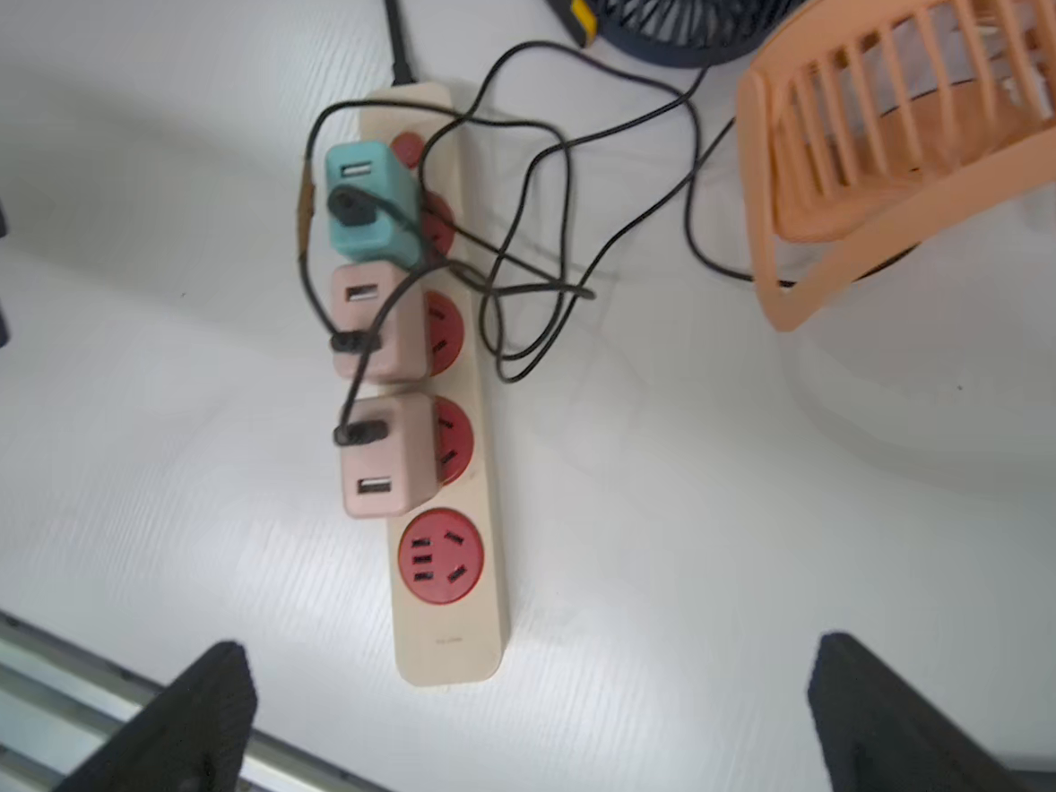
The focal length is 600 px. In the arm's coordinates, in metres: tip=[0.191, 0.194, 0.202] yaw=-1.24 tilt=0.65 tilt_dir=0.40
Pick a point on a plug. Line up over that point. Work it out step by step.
Plug: pixel (388, 466)
Where the gripper would land: (551, 528)
Gap right in the picture ≈ -0.056 m
Gap up in the picture ≈ 0.028 m
Picture right, in the arm's axes = (cos(yaw), sin(yaw)) = (cos(-1.24), sin(-1.24)) = (0.325, -0.946)
Picture up, in the arm's axes = (-sin(yaw), cos(yaw)) = (0.946, 0.325)
Move = gap right × picture right + gap up × picture up = -0.056 × (0.325, -0.946) + 0.028 × (0.946, 0.325) = (0.008, 0.062) m
Target = tip + move = (0.191, 0.194) + (0.008, 0.062) = (0.199, 0.256) m
Length of the move = √(0.008² + 0.062²) = 0.063 m
Lined up before the move (within 0.02 m)? 0.063 ≥ 0.02, so no
